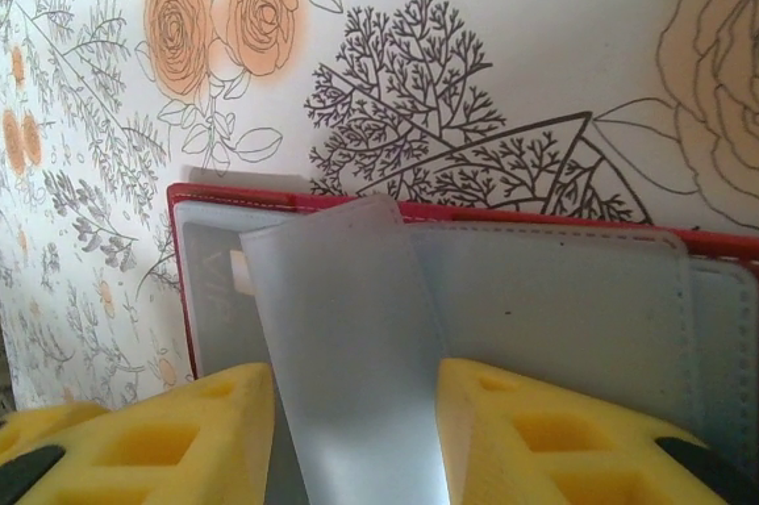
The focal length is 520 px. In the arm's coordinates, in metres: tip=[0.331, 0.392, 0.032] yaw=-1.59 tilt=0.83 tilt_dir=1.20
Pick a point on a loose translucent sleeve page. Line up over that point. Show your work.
Loose translucent sleeve page: at (347, 321)
Where the gripper would land: (368, 378)
Error right in the picture ≈ -0.003 m
Error up in the picture ≈ 0.011 m
Picture right, in the arm's axes = (cos(yaw), sin(yaw)) = (cos(-1.59), sin(-1.59)) = (-0.019, -1.000)
Picture up, in the arm's axes = (-sin(yaw), cos(yaw)) = (1.000, -0.019)
Move = error right * picture right + error up * picture up = -0.003 * (-0.019, -1.000) + 0.011 * (1.000, -0.019) = (0.011, 0.003) m
Target = tip + move = (0.331, 0.392) + (0.011, 0.003) = (0.342, 0.395) m
Distance to move = sqrt(0.011^2 + 0.003^2) = 0.011 m
Lined up before moving (within 0.02 m)? 0.011 < 0.02, so yes
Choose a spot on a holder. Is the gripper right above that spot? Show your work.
Holder: at (584, 218)
Where the gripper would land: (368, 378)
Error right in the picture ≈ 0.032 m
Error up in the picture ≈ 0.034 m
Picture right, in the arm's axes = (cos(yaw), sin(yaw)) = (cos(-1.59), sin(-1.59)) = (-0.019, -1.000)
Picture up, in the arm's axes = (-sin(yaw), cos(yaw)) = (1.000, -0.019)
Move = error right * picture right + error up * picture up = 0.032 * (-0.019, -1.000) + 0.034 * (1.000, -0.019) = (0.033, -0.033) m
Target = tip + move = (0.331, 0.392) + (0.033, -0.033) = (0.364, 0.359) m
Distance to move = sqrt(0.033^2 + (-0.033)^2) = 0.047 m
Lined up (within 0.02 m)? 0.047 >= 0.02, so no
